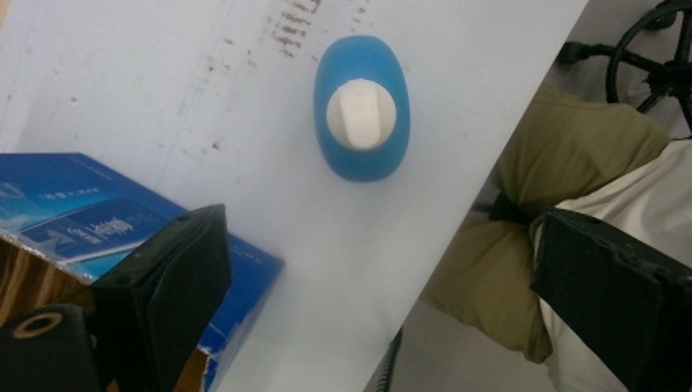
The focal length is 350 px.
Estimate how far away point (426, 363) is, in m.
1.035
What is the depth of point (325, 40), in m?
0.341
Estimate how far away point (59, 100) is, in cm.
36.3
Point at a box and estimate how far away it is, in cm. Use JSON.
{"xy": [80, 214], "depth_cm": 26.4}
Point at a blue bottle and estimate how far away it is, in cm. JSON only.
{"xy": [361, 93], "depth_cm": 16.1}
